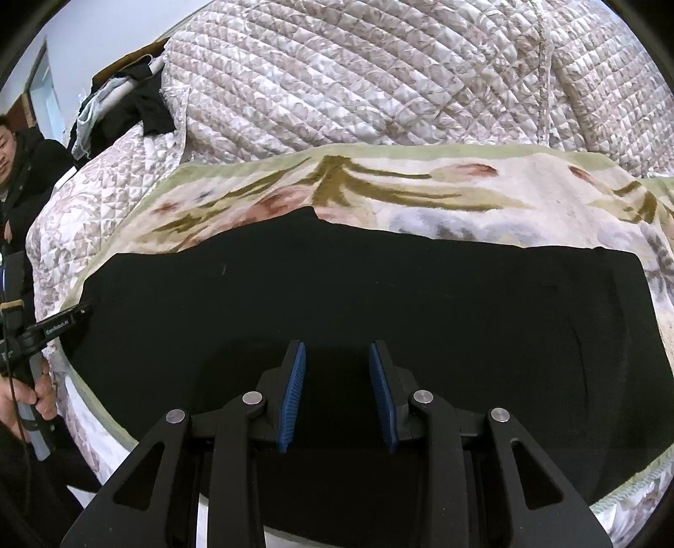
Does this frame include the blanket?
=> Yep.
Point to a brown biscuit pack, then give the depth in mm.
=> Not in the image.
